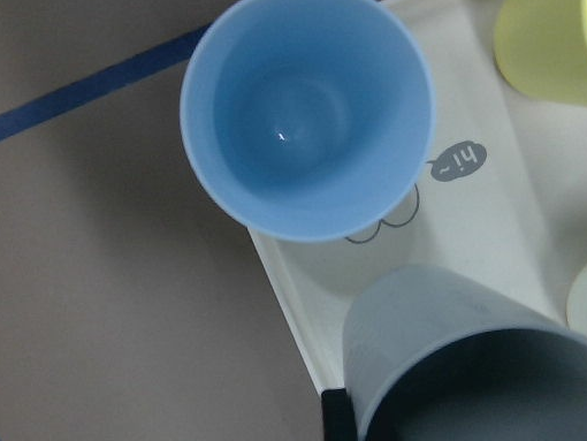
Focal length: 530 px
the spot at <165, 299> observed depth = 25 cm
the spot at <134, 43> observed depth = 23 cm
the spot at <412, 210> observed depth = 25 cm
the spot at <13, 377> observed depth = 25 cm
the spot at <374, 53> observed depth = 17 cm
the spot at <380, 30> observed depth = 16 cm
